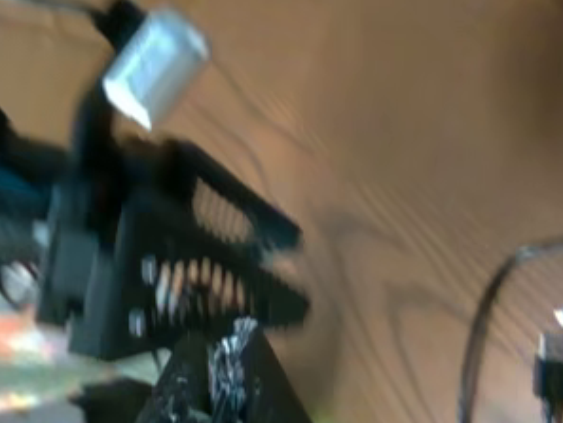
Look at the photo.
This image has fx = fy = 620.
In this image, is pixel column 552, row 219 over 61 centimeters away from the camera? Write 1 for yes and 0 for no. 0
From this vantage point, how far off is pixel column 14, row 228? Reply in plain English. In camera coordinates, pixel column 14, row 228 has a depth of 24.3 centimeters.
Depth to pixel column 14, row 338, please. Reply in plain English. Pixel column 14, row 338 appears at a camera distance of 108.1 centimeters.
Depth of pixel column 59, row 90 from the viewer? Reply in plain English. The camera is separated from pixel column 59, row 90 by 86.5 centimeters.
